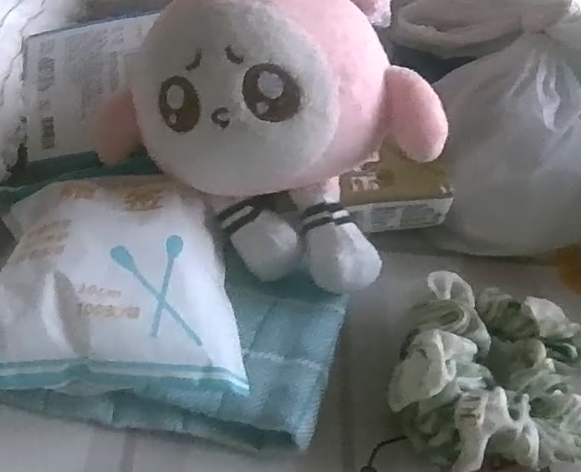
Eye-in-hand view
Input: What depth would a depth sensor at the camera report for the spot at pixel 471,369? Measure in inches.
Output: I'd estimate 8.6 inches.
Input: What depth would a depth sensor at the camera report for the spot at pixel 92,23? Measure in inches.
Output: I'd estimate 11.4 inches.
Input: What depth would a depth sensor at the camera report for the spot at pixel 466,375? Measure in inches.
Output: I'd estimate 8.5 inches.
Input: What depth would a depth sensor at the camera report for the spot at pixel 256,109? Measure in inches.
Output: I'd estimate 8.4 inches.
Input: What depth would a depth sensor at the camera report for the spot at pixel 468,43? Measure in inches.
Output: I'd estimate 12.1 inches.
